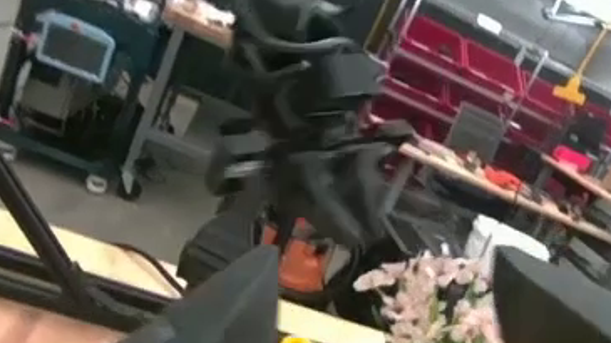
Which is at less depth: pixel [270, 303] or pixel [293, 328]? Pixel [270, 303]
From pixel [52, 56], how far is pixel [293, 328], in meters? Approx. 2.11 metres
If you stretched a string from pixel [421, 208] straight to pixel [270, 303], how long would it be, in meters? Approx. 3.66 metres
Does pixel [568, 139] or pixel [421, 208] sit farther from the camera? Pixel [568, 139]
Camera-to-pixel [226, 231] range, in meters? Approx. 0.67 metres
